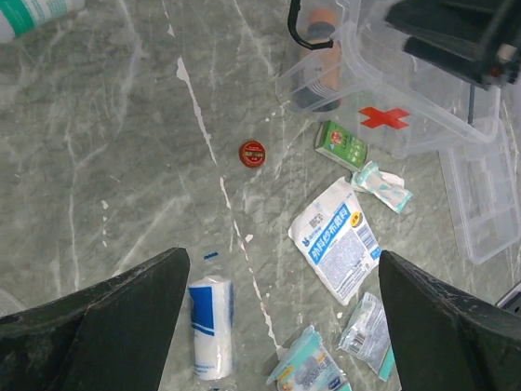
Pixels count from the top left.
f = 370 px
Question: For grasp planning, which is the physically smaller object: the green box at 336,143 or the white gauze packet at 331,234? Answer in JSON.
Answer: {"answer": "green box"}

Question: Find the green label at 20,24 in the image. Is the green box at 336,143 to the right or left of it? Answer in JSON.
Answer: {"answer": "right"}

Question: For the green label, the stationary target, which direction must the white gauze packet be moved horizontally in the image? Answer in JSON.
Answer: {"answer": "left"}

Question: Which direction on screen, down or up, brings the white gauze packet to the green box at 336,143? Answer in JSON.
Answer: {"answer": "up"}

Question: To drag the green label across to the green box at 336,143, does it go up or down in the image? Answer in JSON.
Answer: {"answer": "down"}

